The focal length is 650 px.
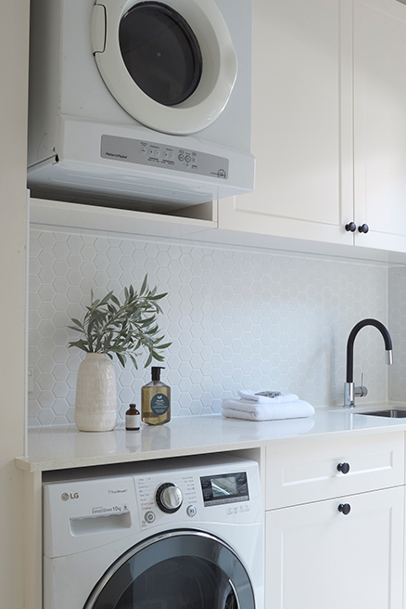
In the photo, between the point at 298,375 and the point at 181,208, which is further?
the point at 298,375

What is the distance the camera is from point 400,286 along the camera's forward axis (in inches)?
121

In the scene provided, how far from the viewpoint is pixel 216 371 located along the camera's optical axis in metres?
2.49

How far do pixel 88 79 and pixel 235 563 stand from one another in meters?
1.27

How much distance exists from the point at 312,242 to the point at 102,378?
0.93 metres

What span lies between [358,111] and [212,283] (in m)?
0.84

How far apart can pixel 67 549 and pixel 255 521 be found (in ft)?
1.76

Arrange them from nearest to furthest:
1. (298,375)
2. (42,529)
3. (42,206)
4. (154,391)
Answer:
(42,529), (42,206), (154,391), (298,375)

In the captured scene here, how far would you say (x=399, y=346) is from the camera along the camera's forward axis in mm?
3073

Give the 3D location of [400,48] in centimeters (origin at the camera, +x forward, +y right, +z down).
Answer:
(264, 79, -102)

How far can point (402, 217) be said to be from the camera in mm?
2624

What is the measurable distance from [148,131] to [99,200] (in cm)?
44

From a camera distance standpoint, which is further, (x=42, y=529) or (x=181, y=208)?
(x=181, y=208)

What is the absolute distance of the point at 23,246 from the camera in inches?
62.0

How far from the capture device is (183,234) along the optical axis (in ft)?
7.45

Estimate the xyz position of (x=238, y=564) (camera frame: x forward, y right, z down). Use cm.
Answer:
(169, 9, 69)

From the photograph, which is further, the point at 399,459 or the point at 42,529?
the point at 399,459

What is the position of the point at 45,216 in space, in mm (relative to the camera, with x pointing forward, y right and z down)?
(1958, -462, -256)

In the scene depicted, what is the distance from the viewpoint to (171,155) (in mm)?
1730

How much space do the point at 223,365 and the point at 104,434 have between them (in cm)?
73

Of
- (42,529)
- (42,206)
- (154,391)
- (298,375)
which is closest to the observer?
(42,529)

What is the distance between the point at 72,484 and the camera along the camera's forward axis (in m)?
1.48

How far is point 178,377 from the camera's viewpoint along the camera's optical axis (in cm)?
238
